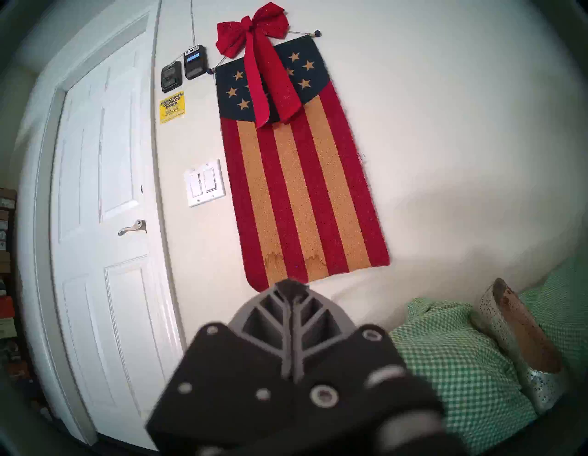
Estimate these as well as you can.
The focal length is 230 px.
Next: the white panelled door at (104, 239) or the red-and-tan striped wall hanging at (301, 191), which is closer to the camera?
red-and-tan striped wall hanging
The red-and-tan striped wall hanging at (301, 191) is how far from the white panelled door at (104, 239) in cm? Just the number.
80.2
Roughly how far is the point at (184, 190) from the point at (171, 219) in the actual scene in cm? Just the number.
9.6
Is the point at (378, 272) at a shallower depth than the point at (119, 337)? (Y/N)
Y
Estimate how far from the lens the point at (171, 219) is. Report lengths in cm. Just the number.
63.9
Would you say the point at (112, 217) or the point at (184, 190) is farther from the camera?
point at (112, 217)
